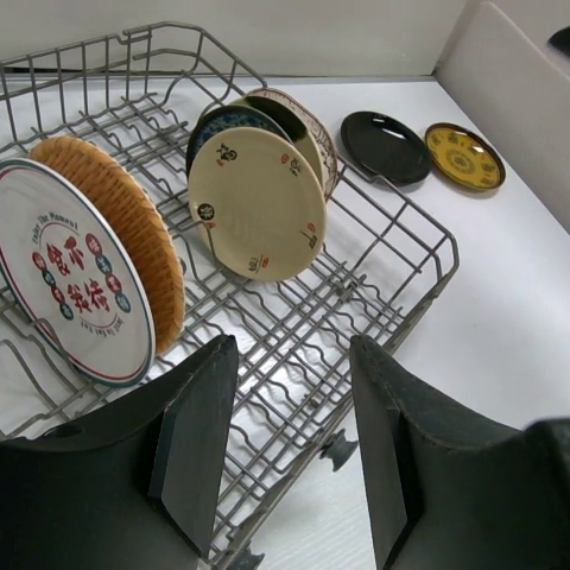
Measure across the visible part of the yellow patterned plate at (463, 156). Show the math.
Real span ≈ 15.0 cm
Opposite edges: (423, 138), (505, 179)
Apparent span = √((505 - 423)² + (179 - 138)²) = 92 px
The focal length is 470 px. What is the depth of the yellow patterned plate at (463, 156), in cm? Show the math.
Distance from the camera = focal length · real span / apparent span = 470 · 15.0 / 92 = 76.6 cm
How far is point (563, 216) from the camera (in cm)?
79.7
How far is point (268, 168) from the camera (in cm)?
42.6
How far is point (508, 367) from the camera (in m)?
0.56
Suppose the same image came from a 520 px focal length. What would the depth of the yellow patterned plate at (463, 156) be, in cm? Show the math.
Distance from the camera = focal length · real span / apparent span = 520 · 15.0 / 92 = 84.8 cm
